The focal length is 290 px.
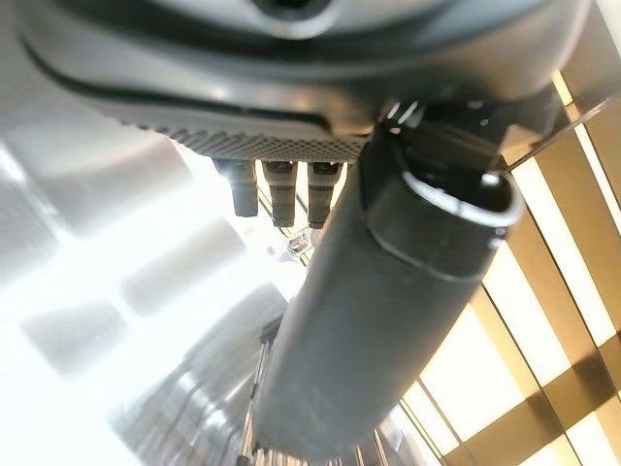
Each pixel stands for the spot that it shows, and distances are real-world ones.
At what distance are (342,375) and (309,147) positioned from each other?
0.187ft

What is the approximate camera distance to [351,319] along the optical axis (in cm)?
6.8

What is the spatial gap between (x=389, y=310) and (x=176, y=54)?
0.060m

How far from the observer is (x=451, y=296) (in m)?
0.062

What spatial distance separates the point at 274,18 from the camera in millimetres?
42

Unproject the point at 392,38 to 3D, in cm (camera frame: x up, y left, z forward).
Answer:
(2.9, -1.0, 4.1)

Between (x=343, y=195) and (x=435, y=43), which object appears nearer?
(x=435, y=43)

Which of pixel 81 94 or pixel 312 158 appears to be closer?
pixel 81 94

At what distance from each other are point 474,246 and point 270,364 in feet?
0.219

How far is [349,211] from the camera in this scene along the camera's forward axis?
6.2 centimetres

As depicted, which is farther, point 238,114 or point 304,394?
point 304,394

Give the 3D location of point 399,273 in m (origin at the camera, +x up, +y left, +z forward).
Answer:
(-0.006, -0.016, 0.061)

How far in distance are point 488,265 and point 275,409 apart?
7.1 centimetres

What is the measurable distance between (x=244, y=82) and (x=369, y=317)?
5.2 centimetres

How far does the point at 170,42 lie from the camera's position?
4.2 centimetres

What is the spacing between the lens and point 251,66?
0.045 metres

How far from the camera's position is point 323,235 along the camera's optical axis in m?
0.070

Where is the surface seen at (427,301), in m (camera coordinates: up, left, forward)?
(-0.012, -0.022, 0.062)

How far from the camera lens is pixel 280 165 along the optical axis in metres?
0.128

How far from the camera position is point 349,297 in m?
0.066
